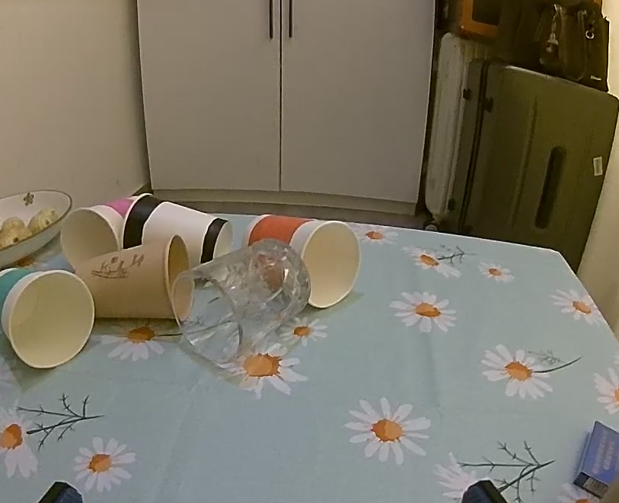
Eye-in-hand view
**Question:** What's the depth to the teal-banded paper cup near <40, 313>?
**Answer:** Approximately 30.4 cm.

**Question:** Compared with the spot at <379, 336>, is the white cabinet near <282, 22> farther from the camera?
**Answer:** Yes

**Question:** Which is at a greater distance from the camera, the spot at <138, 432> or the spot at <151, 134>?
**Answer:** Probably the spot at <151, 134>.

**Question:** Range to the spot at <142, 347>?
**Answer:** Somewhere near 34.3 cm.

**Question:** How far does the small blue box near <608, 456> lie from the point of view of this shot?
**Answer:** 24.5 cm from the camera.

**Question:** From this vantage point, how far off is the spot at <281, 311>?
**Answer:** Maybe 34.2 cm.

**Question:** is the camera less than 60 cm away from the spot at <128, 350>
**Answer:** Yes

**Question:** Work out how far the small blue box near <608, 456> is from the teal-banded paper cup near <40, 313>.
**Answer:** Looks like 41.6 cm.

